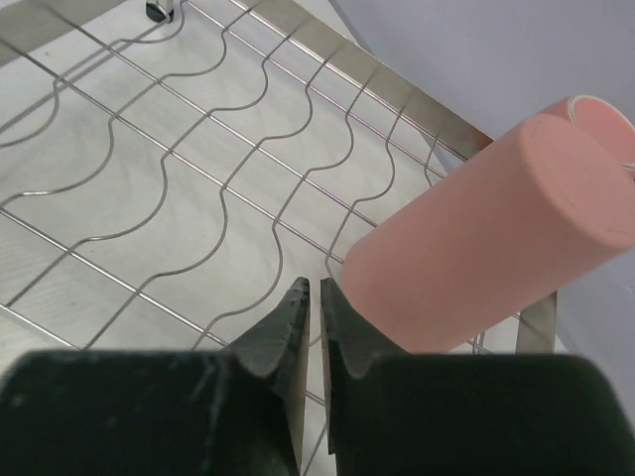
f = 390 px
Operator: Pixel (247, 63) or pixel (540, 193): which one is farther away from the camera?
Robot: pixel (247, 63)
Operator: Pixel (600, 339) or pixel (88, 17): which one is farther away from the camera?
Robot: pixel (600, 339)
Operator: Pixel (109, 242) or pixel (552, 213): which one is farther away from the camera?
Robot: pixel (109, 242)
